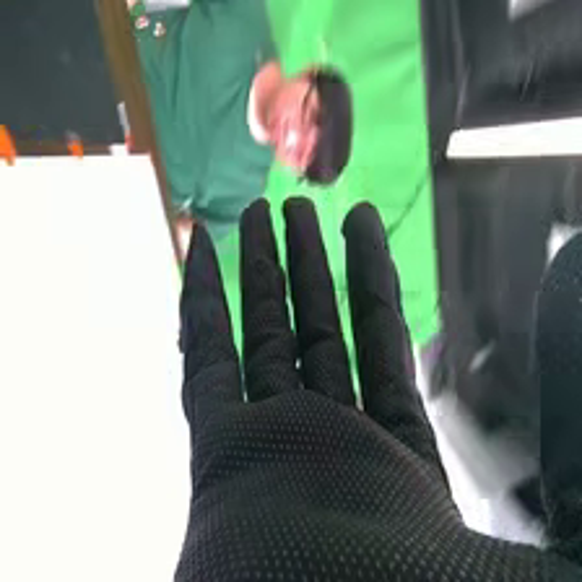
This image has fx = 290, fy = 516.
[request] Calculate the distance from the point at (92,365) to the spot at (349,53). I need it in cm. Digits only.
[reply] 131.9
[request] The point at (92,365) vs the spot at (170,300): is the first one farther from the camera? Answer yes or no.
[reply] No.
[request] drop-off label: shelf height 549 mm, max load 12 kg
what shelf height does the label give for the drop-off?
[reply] the shelf height is 549 mm.
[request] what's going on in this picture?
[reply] a black hand with textured fingers is stretched out in front of a bright green backdrop, with a blurry person in green and a bright white surface also in view.
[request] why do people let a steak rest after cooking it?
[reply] resting helps the meat hold on to its juices when you cut it.
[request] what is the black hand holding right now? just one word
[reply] nothing
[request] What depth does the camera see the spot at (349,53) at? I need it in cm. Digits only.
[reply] 132.1
